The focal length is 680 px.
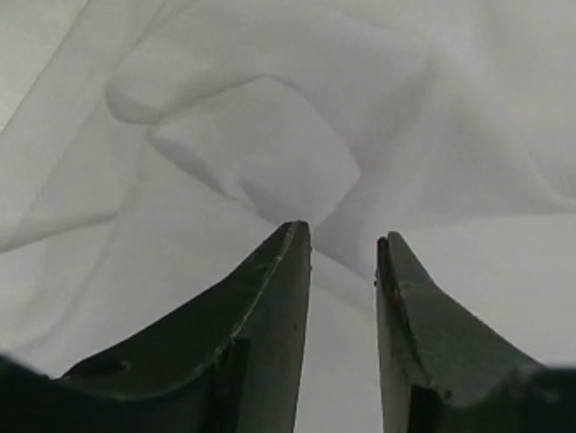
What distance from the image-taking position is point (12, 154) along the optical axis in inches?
8.08

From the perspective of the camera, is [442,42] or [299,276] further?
[442,42]

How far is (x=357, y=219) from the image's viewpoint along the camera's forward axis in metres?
0.223

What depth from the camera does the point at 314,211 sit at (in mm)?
220

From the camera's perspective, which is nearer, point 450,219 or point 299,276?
point 299,276

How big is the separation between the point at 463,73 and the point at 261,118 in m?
0.066

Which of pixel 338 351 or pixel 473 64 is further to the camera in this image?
pixel 338 351

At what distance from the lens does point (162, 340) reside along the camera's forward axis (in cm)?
8.8

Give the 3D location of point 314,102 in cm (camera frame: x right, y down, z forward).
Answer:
(0.9, -3.5, 21.0)

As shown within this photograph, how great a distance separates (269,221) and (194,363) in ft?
0.467

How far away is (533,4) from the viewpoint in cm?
20.8

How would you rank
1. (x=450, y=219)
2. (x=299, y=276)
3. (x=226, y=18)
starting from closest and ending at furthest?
(x=299, y=276) < (x=226, y=18) < (x=450, y=219)

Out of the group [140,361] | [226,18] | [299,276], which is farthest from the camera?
[226,18]

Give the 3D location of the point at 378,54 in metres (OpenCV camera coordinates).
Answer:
(0.028, -0.051, 0.207)

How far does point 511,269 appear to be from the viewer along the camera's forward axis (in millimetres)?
235

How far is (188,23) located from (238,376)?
0.474ft

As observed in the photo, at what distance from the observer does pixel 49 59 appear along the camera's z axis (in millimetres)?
198

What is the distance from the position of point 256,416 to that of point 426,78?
5.86 inches

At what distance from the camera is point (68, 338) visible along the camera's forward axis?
22.4cm

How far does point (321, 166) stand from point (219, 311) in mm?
124

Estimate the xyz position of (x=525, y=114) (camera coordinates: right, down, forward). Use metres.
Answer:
(0.079, -0.034, 0.219)

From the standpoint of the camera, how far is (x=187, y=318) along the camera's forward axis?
3.76 inches

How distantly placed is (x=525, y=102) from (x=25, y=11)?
0.155 m
